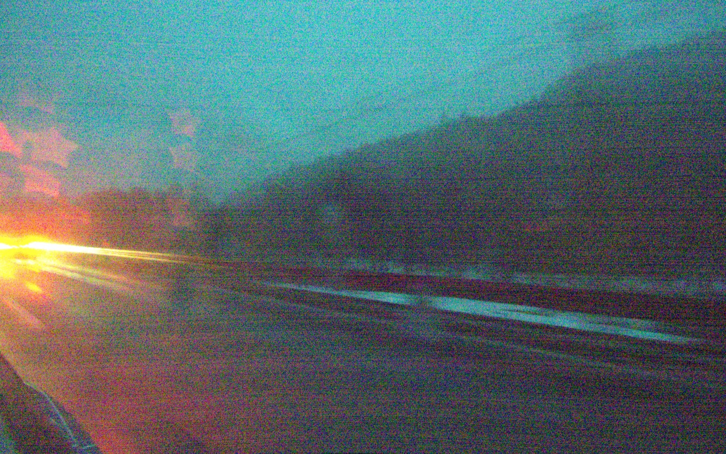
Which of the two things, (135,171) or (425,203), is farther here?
(425,203)

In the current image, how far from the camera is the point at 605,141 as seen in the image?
9182 millimetres

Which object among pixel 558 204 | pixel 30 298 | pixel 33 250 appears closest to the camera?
pixel 30 298

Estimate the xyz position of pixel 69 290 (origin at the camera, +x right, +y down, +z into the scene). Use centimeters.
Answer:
(-751, 165, 985)

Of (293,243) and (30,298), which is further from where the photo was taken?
(293,243)

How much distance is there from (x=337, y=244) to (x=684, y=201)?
2368 inches

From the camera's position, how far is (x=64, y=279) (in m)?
12.2

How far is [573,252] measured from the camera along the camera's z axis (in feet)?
178

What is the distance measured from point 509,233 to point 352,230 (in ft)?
88.5

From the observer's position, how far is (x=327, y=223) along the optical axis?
55.0 metres

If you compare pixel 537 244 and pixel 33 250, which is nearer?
pixel 33 250

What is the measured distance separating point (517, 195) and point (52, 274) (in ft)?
219

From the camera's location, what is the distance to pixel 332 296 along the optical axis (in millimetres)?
42088

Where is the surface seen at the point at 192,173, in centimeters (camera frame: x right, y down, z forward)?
(-146, -45, 335)

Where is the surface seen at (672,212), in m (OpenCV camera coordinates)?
(53.76, -2.22, 64.36)

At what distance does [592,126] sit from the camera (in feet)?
30.9

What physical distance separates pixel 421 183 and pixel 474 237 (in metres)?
15.0

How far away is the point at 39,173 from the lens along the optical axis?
136 inches

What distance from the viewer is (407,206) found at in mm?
79241

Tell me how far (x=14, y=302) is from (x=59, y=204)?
5022 centimetres

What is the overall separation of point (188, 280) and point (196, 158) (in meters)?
9.05

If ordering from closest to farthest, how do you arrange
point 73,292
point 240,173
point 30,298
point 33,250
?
point 240,173 < point 30,298 < point 73,292 < point 33,250

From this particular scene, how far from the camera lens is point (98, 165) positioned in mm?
3471
